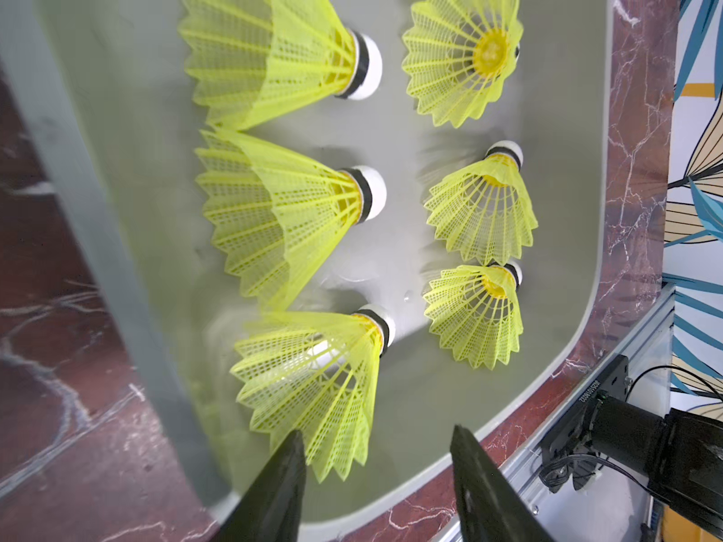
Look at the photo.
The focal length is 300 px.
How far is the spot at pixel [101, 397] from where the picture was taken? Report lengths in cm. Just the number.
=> 12.9
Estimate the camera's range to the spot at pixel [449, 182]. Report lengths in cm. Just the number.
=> 18.4
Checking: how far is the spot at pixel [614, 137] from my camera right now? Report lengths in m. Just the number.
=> 0.320
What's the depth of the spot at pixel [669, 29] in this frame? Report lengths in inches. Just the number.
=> 14.0
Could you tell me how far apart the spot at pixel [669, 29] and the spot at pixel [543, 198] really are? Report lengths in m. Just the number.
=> 0.364
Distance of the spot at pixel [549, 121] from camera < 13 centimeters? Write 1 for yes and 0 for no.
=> 0
